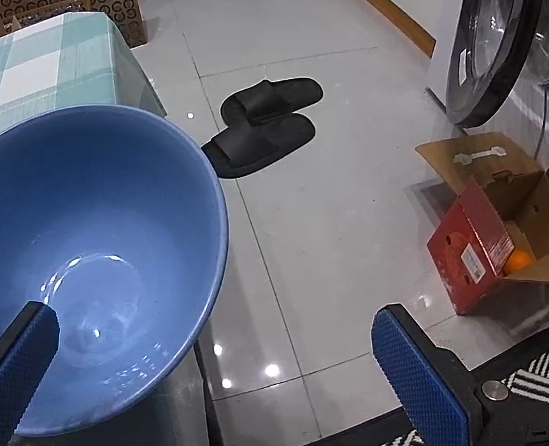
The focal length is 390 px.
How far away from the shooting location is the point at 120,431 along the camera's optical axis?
0.182 meters

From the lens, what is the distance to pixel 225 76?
1.025m

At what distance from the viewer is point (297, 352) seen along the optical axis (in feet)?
2.117

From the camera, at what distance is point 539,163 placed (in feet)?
2.237

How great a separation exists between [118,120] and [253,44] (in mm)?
1047

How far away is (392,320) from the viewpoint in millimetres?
104

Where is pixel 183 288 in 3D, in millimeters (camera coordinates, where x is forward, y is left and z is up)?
(185, 43, -32)

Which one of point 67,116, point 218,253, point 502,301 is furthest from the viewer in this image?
point 502,301

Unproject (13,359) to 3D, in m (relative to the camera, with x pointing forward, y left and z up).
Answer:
(0.074, 0.061, -0.034)

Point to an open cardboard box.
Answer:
(514, 231)

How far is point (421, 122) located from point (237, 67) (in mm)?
533

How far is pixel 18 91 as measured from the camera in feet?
1.097

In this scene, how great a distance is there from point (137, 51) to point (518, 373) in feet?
4.363

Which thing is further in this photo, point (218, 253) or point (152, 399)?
point (152, 399)

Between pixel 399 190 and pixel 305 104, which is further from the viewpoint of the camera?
pixel 305 104

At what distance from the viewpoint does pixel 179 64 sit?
3.482 ft

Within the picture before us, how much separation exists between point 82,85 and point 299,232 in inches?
20.40

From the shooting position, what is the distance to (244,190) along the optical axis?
0.817 metres
